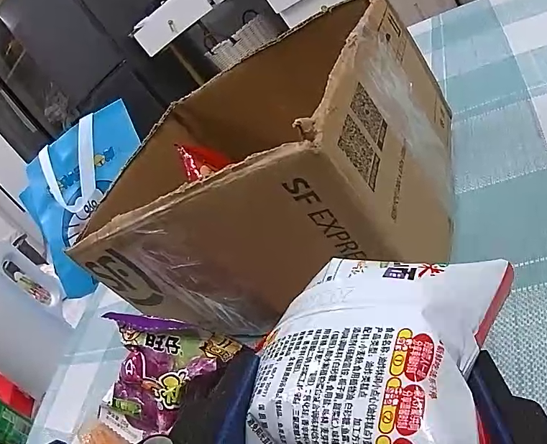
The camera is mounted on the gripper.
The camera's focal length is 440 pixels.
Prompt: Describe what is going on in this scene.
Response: A gripper is holding a white snack bag with printed text over a table covered by a checkered cloth. Behind it is an open cardboard box with a red packet inside, and a purple snack bag lies nearby. A blue tote bag with white handles stands to the left.

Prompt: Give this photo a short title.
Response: Snacks and a delivery box

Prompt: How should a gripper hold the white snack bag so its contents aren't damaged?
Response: Hold it gently by its sides without squeezing hard, so the contents don't get crushed and the bag doesn't burst.

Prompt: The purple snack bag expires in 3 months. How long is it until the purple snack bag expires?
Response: 3 months

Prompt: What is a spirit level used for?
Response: It is used to check whether a surface is perfectly horizontal or vertical.

Prompt: Which is at a greater distance from the camera, the surface at (543, 342) or the surface at (373, 52)?
Response: That's the surface at (373, 52).

Prompt: Could you estimate how far the SF cardboard box at (284, 202) is from the camera?
Response: That's 0.158 m.

Prompt: Range to the white-and-red snack bag at (384, 381)?
Response: Depth: 0.086 m.

